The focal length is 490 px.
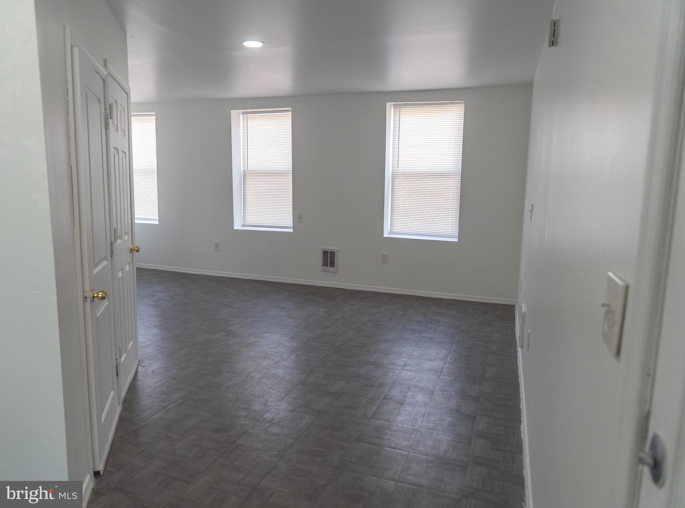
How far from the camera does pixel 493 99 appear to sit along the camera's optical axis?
5160 mm

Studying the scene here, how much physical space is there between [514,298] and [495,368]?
2.02 meters

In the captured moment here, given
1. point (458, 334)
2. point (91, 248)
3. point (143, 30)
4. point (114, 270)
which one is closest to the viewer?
point (91, 248)

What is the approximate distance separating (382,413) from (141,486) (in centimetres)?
131

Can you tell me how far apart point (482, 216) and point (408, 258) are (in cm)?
96

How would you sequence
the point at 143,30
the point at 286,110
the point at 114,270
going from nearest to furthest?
the point at 114,270, the point at 143,30, the point at 286,110

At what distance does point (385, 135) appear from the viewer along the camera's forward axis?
18.4 ft

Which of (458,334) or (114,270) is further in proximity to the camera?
(458,334)

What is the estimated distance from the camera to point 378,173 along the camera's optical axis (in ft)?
18.7

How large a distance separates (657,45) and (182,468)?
2.35 m

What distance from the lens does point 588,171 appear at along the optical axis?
3.96 feet

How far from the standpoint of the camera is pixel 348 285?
6047 millimetres

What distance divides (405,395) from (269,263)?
3.71 meters

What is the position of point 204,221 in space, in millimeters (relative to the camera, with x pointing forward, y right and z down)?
(6645, -1884, -443)

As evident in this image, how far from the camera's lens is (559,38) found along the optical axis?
216 centimetres

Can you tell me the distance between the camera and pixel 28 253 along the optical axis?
1.75 meters

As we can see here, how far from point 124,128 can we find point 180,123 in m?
3.67

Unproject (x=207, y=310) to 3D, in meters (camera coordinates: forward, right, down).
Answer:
(4.98, -1.39, 0.58)

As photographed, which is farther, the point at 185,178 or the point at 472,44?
the point at 185,178

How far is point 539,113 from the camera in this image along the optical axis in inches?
136

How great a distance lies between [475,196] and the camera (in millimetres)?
5379

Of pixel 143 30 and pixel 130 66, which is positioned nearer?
pixel 143 30

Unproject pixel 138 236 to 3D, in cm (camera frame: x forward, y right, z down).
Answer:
(702, -293, -25)
